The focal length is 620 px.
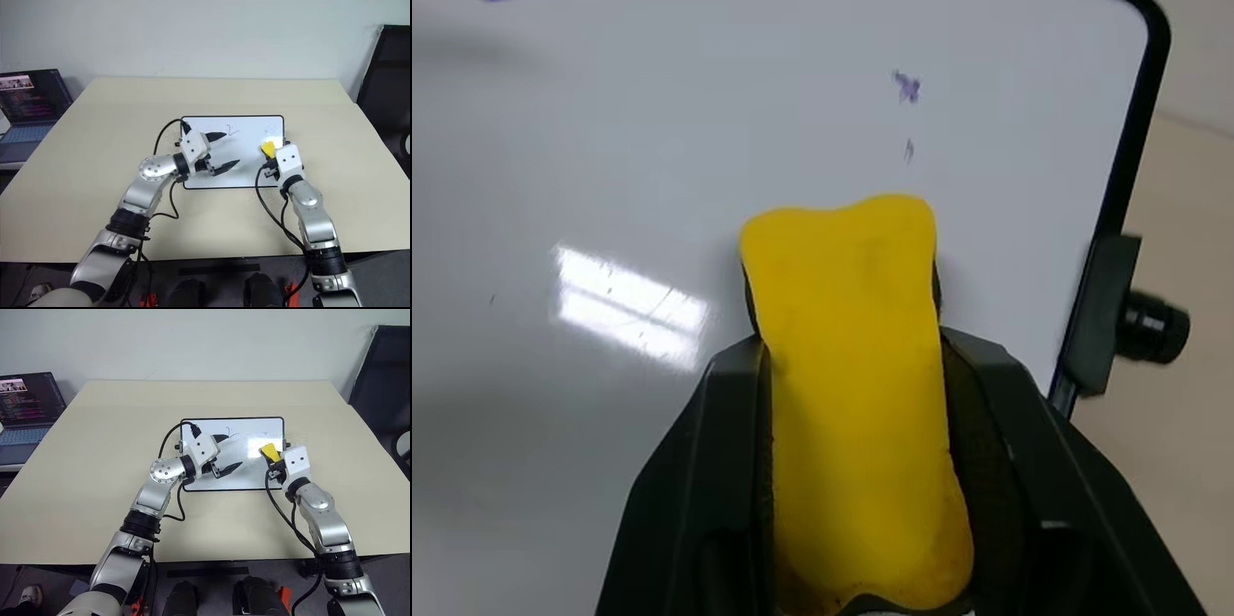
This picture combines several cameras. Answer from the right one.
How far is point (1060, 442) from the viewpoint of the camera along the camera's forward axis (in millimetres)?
73

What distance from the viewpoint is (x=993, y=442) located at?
2.98 inches

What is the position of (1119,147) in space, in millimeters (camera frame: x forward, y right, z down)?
(144, 68, -37)

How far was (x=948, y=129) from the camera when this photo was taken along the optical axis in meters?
0.143

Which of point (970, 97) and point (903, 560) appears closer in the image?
point (903, 560)

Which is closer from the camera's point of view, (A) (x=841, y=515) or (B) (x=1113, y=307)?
(A) (x=841, y=515)

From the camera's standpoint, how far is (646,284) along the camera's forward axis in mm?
129

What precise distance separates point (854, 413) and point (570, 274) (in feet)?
0.238

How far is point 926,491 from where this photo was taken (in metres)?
0.085

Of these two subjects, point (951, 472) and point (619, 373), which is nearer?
point (951, 472)

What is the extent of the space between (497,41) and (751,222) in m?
0.088

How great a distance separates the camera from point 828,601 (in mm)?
81

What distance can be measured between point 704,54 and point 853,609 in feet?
0.402

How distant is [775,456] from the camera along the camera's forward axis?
0.089 meters

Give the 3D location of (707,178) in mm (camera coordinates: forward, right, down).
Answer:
(136, -25, -29)

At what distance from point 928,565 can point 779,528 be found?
0.020 meters

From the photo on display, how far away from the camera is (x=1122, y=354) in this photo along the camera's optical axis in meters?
0.134

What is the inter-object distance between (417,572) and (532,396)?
1.41 inches

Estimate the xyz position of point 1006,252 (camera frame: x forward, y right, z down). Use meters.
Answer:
(0.135, 0.039, -0.012)

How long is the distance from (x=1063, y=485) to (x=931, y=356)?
0.032 meters

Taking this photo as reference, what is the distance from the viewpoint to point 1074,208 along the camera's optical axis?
13.9 cm
